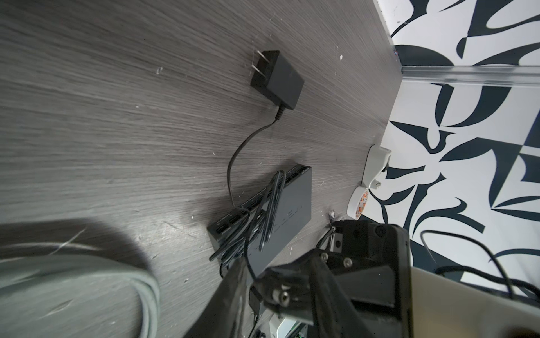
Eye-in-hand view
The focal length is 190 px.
> Is the black adapter at [277, 78] less than 20 cm from the gripper's fingertips?
A. Yes B. No
A
> From the wrist cam's point of view, where is the small black plug at [253, 300] relative to the gripper's aim, horizontally and vertically?
A. right 3.3 cm and up 22.8 cm B. right 3.3 cm and down 22.8 cm C. left 3.3 cm and down 22.8 cm D. left 3.3 cm and up 22.8 cm
C
> Which way, and how far, should the hand shift sideways to be centered on the flat black switch at [288, 210]?
A. right 2.1 cm B. left 2.1 cm
A
> By how much should the gripper move forward to bring its tips level with the small black plug at [253, 300]?
A. 17.0 cm B. 11.3 cm C. 7.6 cm
B
> Tell me the along-axis distance from the gripper's tips to the flat black switch at [288, 210].
A. 26.3 cm B. 4.8 cm C. 8.4 cm D. 14.9 cm
D
